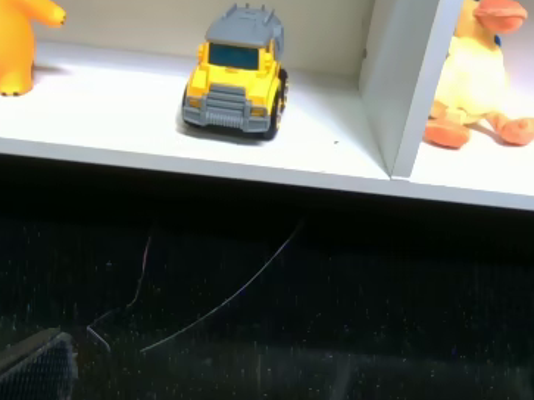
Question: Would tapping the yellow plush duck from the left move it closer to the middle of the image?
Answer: no

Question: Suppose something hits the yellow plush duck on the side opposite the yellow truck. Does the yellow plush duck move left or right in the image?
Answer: left

